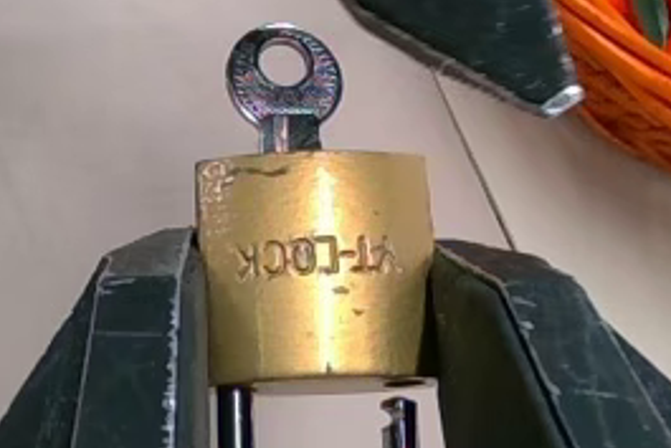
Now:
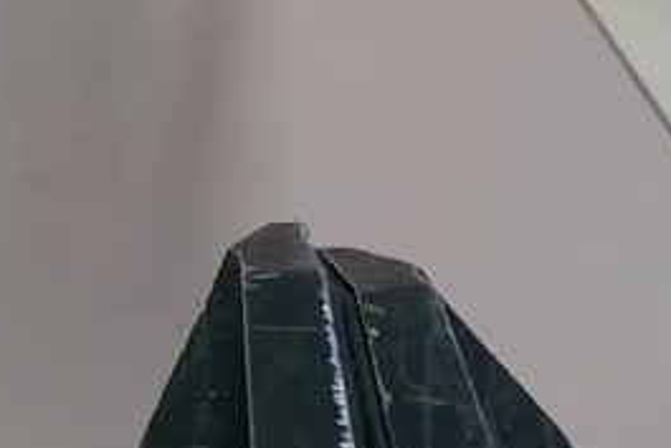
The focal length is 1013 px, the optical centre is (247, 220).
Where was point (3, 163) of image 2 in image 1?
out of view
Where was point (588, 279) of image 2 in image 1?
out of view
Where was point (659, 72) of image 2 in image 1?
out of view
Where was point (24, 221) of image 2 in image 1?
out of view
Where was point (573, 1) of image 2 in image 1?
hidden
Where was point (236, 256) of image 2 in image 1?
on the gripper
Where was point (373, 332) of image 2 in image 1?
on the gripper
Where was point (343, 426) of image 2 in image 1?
on the gripper
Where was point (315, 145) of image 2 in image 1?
out of view
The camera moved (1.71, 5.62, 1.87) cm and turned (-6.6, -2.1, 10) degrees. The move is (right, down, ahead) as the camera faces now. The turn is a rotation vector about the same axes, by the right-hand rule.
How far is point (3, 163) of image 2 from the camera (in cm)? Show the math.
Same point in image 1: out of view, so can't triangulate
Estimated depth ≈ 21.3 cm
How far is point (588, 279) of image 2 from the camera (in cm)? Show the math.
Same point in image 1: out of view, so can't triangulate
Estimated depth ≈ 25.1 cm
